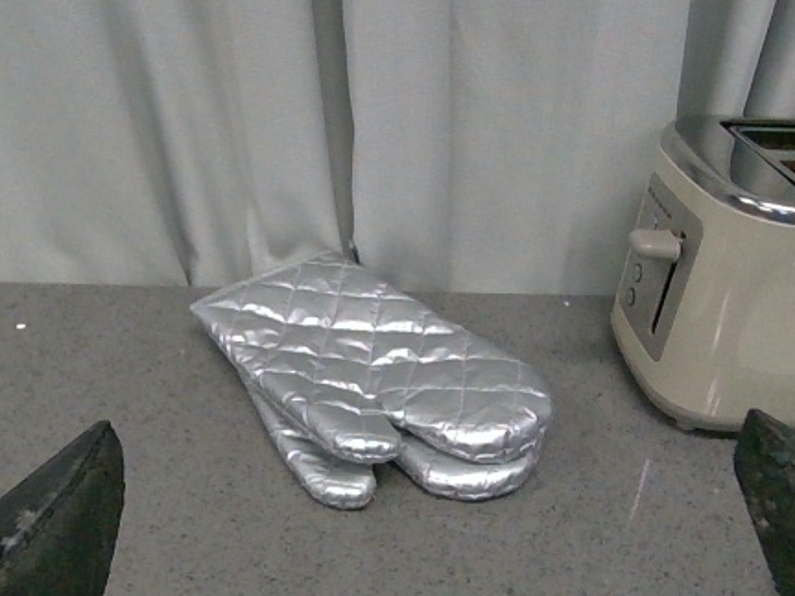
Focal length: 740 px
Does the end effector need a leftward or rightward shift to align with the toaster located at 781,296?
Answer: right
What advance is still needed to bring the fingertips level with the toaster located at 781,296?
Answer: 0.310 m
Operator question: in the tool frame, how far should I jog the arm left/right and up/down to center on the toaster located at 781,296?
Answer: right 0.254 m, down 0.156 m
